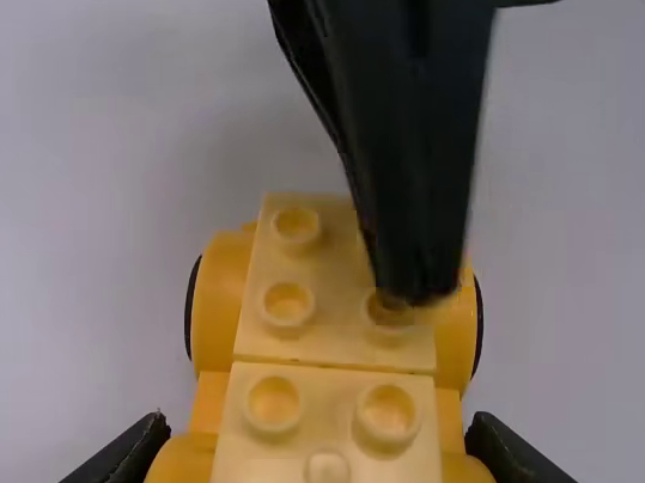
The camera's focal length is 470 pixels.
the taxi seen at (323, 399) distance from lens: 3 in
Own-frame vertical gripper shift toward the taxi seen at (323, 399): Up
